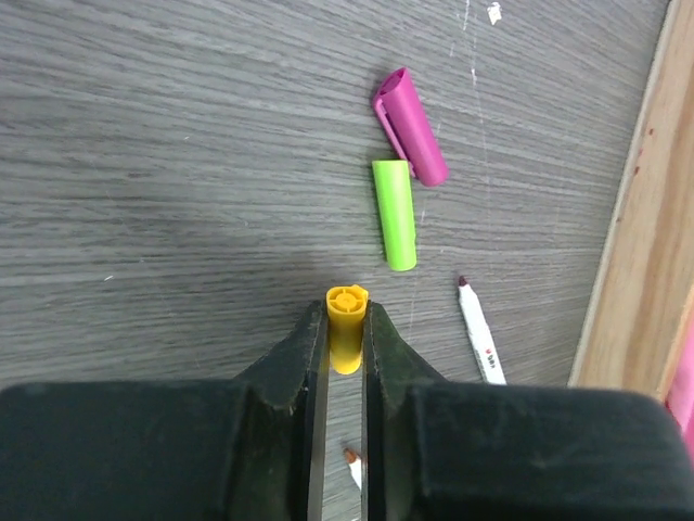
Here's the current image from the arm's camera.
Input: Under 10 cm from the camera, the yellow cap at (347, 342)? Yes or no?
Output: no
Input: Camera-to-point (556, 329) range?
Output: 26.0 cm
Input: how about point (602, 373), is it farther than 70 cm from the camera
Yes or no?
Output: no
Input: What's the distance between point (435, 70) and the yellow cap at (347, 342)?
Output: 10.2 cm
